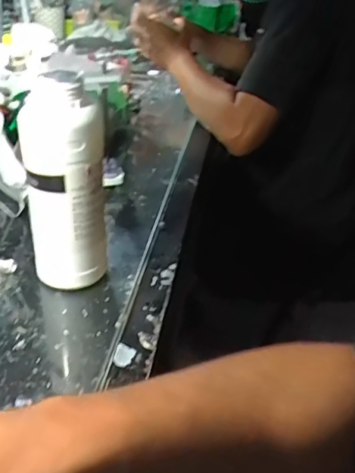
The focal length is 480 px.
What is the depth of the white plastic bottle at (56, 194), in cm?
42.6
